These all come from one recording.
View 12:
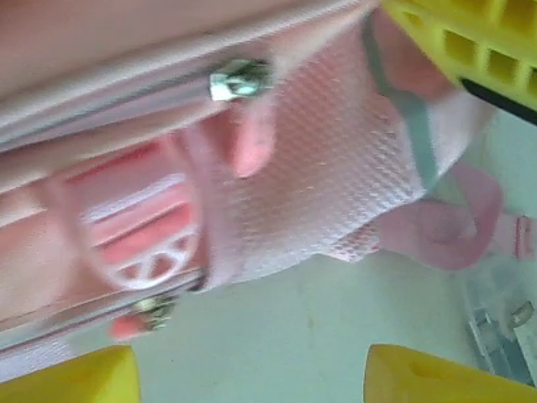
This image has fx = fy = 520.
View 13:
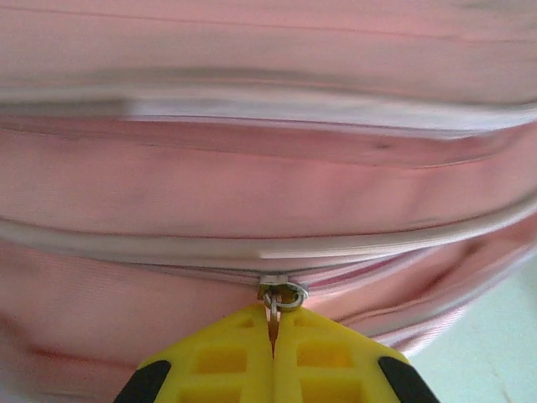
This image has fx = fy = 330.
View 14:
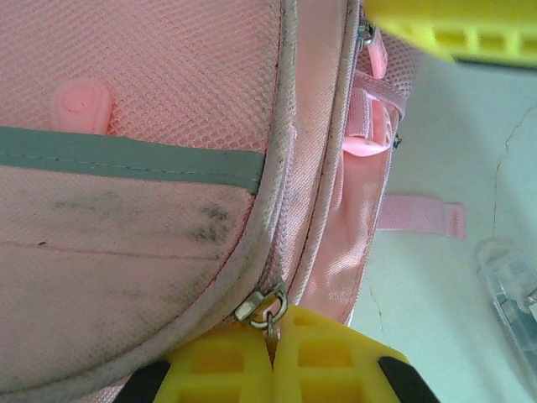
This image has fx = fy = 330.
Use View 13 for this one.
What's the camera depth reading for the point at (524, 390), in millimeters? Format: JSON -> {"estimate_mm": 219}
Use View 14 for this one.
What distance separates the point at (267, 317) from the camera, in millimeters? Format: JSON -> {"estimate_mm": 78}
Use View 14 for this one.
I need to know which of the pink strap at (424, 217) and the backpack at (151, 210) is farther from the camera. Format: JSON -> {"estimate": "pink strap"}
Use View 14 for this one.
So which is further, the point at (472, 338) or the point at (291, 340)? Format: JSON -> {"estimate": "point at (472, 338)"}
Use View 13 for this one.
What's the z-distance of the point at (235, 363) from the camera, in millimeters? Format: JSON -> {"estimate_mm": 72}
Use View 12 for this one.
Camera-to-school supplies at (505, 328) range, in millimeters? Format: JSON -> {"estimate_mm": 287}
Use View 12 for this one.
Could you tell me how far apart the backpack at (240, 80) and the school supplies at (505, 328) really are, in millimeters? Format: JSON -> {"estimate_mm": 232}
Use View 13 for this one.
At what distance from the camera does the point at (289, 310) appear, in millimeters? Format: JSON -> {"estimate_mm": 86}
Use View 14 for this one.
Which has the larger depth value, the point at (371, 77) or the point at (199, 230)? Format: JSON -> {"estimate": "point at (371, 77)"}
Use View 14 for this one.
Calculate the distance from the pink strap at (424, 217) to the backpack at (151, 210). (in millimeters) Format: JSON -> {"estimate_mm": 218}
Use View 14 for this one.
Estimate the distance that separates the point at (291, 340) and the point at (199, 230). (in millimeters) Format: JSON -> {"estimate_mm": 33}
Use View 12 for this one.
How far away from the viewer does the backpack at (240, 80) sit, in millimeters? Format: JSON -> {"estimate_mm": 125}
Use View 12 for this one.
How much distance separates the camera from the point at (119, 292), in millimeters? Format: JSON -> {"estimate_mm": 139}
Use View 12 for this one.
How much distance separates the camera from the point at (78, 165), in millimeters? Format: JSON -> {"estimate_mm": 119}
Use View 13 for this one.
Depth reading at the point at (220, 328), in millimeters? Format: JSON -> {"estimate_mm": 77}
